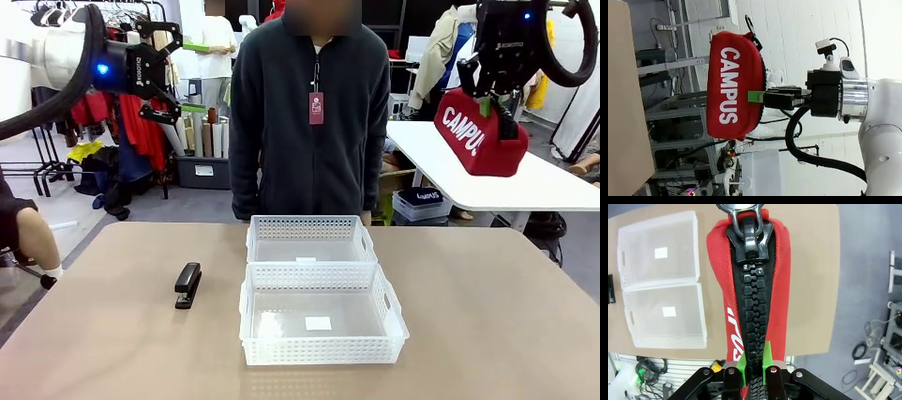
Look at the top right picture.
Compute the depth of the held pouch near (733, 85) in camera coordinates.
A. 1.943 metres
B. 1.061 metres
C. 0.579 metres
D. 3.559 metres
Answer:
C
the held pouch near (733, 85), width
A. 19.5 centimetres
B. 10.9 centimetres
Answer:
B
